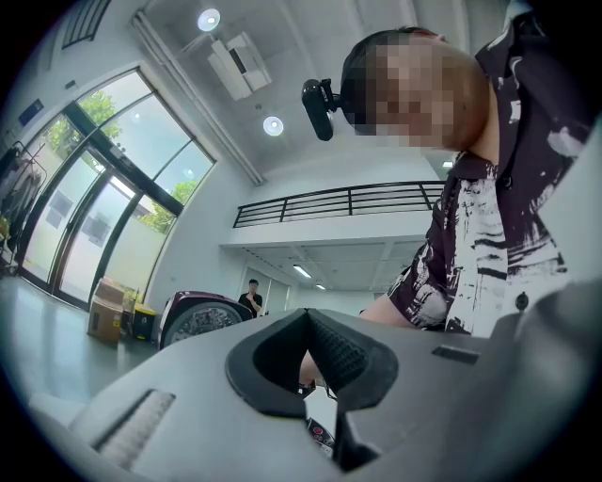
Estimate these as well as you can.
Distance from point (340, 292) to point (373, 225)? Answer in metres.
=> 4.9 m
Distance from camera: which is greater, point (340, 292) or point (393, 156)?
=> Point (340, 292)
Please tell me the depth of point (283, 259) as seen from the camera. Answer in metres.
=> 4.3 m
